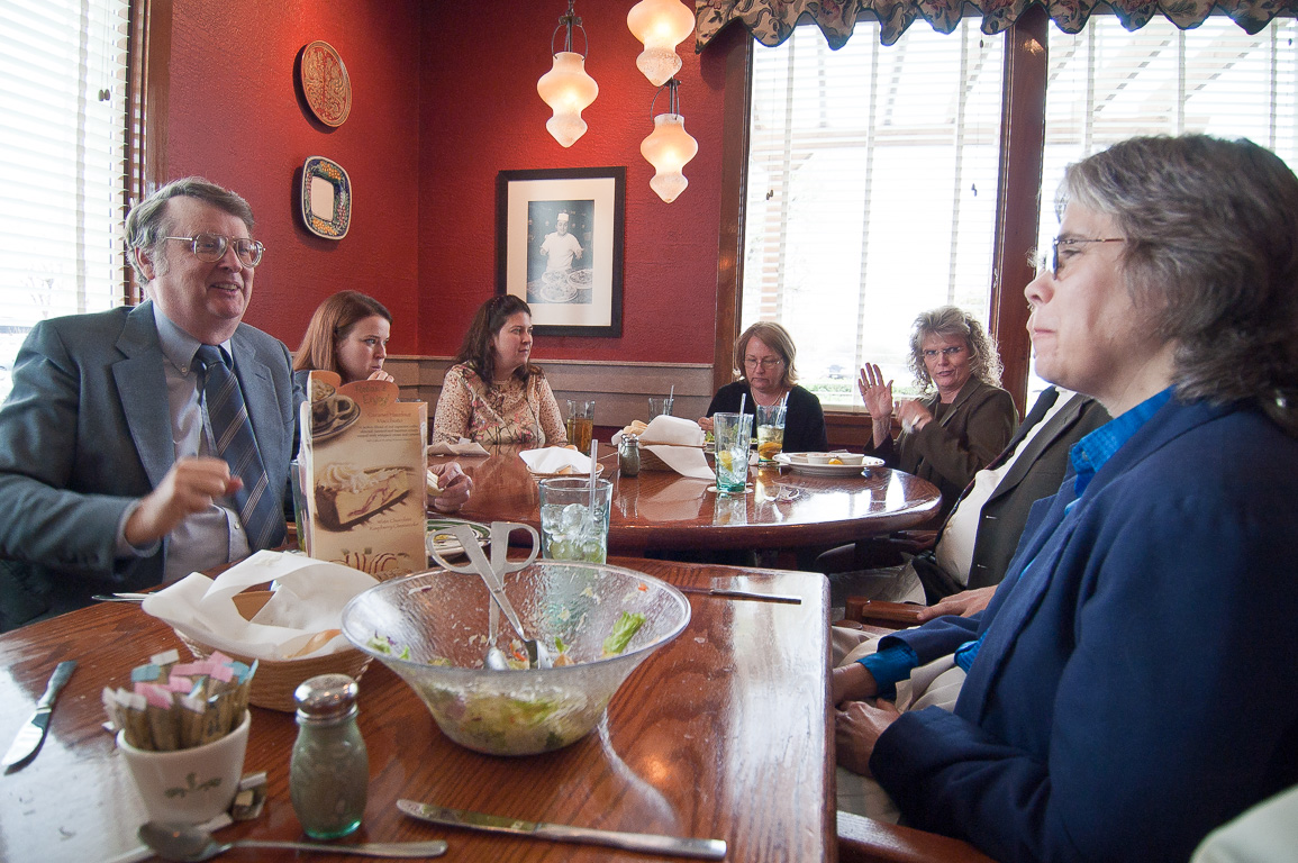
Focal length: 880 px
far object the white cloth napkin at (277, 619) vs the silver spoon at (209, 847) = white cloth napkin
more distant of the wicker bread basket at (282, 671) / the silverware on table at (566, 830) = wicker bread basket
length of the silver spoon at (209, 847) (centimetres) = 19.0
